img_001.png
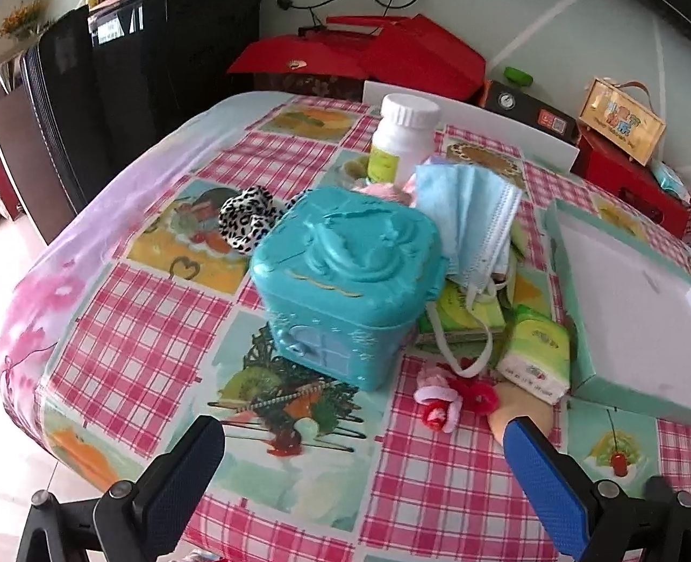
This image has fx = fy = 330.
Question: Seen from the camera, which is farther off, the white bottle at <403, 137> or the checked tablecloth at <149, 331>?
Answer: white bottle

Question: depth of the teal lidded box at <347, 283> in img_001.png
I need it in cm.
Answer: 13.2

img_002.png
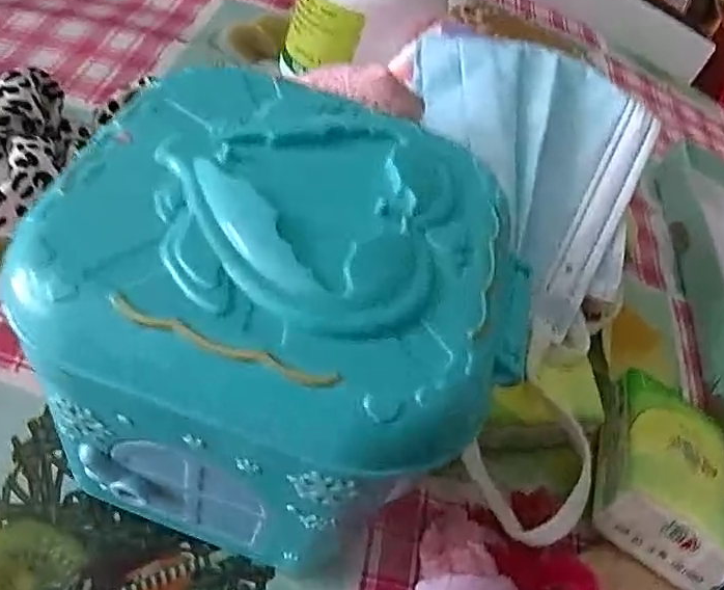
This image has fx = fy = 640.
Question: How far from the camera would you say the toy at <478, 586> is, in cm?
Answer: 12.8

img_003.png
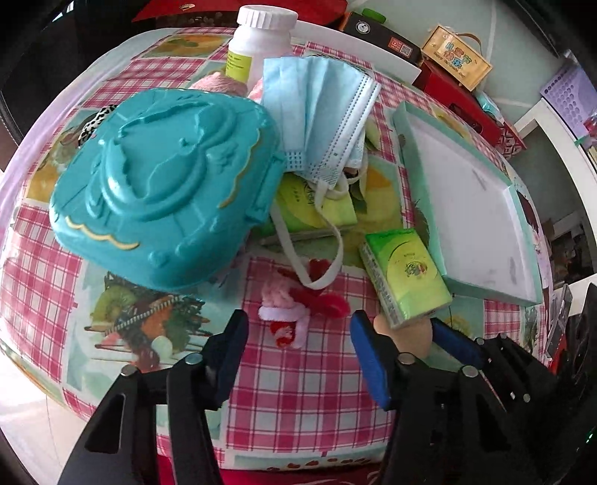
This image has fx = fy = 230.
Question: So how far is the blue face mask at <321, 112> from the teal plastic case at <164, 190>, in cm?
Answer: 10.6

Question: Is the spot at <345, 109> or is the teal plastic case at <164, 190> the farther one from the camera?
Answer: spot at <345, 109>

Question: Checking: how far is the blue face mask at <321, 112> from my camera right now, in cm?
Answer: 11.6

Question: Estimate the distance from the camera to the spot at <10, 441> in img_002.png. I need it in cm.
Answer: 14.5

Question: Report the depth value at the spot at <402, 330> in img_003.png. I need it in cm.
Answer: 13.1

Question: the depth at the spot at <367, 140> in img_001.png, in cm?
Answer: 39.9

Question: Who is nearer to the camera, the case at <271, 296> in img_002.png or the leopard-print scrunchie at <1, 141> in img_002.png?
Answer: case

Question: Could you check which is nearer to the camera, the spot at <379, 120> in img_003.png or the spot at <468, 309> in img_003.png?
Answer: spot at <468, 309> in img_003.png

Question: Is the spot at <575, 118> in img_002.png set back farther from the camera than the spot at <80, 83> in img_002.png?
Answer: no

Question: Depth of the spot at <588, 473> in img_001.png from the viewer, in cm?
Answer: 14.7

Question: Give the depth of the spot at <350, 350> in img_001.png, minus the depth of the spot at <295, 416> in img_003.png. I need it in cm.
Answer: 4.1

